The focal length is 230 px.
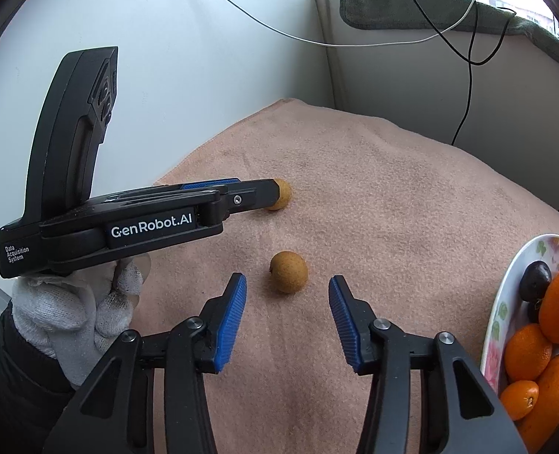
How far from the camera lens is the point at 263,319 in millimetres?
138

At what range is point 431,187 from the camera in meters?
0.16

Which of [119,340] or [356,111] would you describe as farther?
[356,111]

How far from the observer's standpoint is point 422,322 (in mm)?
109

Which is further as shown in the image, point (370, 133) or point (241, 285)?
point (370, 133)

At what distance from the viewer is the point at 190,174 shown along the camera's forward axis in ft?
0.86

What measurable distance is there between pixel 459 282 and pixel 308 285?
0.347 ft

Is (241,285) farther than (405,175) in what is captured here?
No

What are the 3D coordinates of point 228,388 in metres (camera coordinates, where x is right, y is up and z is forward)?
(-0.032, -0.100, 0.112)

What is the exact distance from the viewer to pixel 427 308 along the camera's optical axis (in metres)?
0.11

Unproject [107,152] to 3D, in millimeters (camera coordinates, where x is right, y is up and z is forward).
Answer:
(-197, 83, 194)

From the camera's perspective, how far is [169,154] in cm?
25.7

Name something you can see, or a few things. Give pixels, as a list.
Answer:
- dark plum-like fruit (537, 274)
- flowered plate (505, 307)

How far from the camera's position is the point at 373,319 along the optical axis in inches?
3.09

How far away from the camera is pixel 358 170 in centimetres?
19.7

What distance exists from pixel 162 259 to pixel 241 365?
121 mm

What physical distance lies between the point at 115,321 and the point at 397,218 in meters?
0.20

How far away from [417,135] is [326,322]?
8.75 inches
